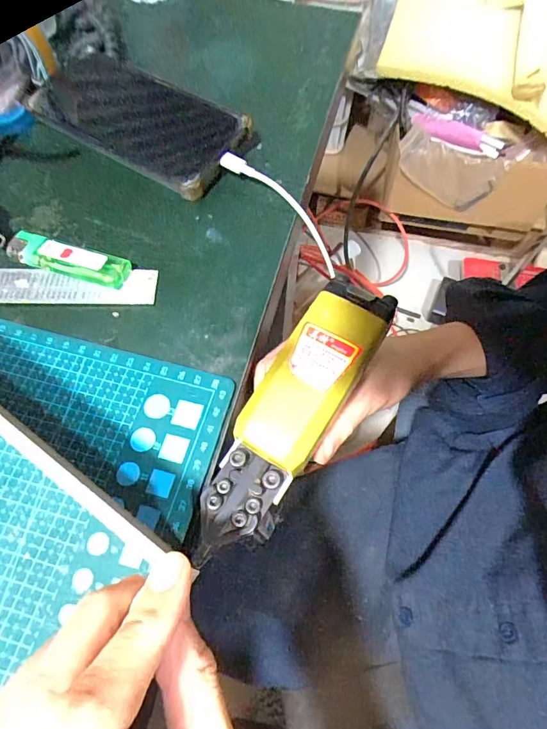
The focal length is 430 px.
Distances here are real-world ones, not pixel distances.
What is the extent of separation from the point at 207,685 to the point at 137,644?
33mm

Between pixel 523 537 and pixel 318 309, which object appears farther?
pixel 523 537

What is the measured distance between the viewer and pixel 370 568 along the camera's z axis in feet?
1.168

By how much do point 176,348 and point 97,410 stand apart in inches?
2.16

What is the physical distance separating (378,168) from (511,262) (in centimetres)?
45.2

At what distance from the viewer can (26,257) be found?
0.268 metres

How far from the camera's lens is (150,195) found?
0.306 metres

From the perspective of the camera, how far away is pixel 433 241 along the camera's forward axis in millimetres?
1297

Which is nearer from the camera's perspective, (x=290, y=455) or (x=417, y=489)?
(x=290, y=455)

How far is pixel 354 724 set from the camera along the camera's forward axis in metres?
0.320

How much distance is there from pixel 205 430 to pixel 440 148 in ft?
3.128

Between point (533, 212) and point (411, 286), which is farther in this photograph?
point (411, 286)

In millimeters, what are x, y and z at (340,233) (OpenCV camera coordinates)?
(200, -391, 1276)

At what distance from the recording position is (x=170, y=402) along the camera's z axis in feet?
0.748

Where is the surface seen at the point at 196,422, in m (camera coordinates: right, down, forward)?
(-0.040, 0.030, 0.223)

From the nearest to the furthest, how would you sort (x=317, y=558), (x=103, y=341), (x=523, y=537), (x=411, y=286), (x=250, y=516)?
(x=250, y=516), (x=103, y=341), (x=523, y=537), (x=317, y=558), (x=411, y=286)

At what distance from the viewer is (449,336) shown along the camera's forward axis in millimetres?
309

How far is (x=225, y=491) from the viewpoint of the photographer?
0.640 ft

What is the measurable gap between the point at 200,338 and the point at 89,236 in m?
0.113

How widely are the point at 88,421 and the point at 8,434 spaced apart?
0.211 feet

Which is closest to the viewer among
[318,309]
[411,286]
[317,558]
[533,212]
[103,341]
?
[318,309]

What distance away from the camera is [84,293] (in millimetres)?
261

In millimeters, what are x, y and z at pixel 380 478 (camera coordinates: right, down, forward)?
(97, 104, 391)
